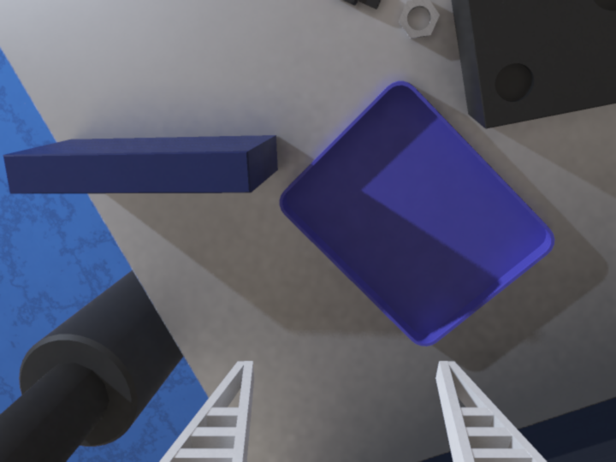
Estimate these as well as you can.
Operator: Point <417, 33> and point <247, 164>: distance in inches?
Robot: 4.7 inches
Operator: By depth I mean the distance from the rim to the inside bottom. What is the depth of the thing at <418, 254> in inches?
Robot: 0.5 inches
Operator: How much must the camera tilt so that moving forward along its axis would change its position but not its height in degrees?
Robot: 72 degrees
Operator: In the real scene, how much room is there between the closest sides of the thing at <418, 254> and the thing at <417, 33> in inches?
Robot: 0.9 inches
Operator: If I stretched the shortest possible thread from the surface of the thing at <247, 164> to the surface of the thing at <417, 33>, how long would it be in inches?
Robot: 3.8 inches
